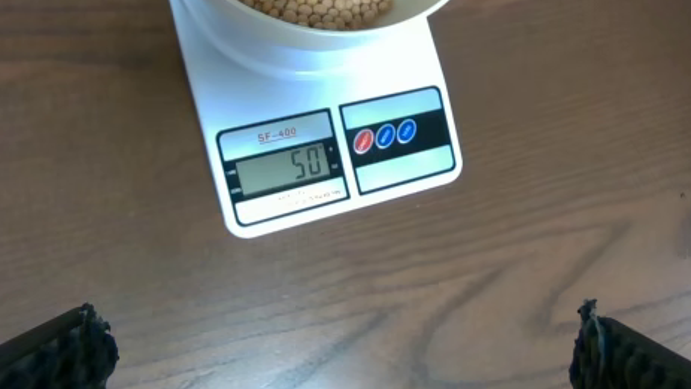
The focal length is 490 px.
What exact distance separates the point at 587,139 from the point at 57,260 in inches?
13.93

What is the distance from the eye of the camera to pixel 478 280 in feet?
1.055

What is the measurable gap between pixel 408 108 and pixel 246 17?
0.423 feet

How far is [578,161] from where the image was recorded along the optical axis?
0.350m

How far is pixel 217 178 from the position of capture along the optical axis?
266 mm

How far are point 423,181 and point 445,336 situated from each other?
10.0 cm

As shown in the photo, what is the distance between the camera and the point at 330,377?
11.50 inches

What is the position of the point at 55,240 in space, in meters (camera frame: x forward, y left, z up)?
(0.260, 0.155, -0.025)

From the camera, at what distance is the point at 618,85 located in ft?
1.202

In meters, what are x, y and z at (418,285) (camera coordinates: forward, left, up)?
(0.311, -0.047, -0.058)

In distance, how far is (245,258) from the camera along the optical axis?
28.5 centimetres

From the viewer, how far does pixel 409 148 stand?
0.982 feet

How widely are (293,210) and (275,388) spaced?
103 millimetres

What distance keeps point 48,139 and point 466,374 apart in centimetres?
28.5

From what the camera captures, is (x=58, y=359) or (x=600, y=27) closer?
(x=58, y=359)

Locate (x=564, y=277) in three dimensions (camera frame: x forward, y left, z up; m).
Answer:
(0.338, -0.153, -0.058)

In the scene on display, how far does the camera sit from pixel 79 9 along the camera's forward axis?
273 mm

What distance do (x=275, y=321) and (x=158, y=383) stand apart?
7.0cm

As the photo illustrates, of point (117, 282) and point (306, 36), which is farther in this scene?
point (117, 282)

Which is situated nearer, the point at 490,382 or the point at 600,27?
the point at 490,382

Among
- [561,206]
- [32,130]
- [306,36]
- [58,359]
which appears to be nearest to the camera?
[58,359]

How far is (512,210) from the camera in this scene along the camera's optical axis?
1.091ft

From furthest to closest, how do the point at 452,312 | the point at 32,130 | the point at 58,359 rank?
the point at 452,312 > the point at 32,130 > the point at 58,359
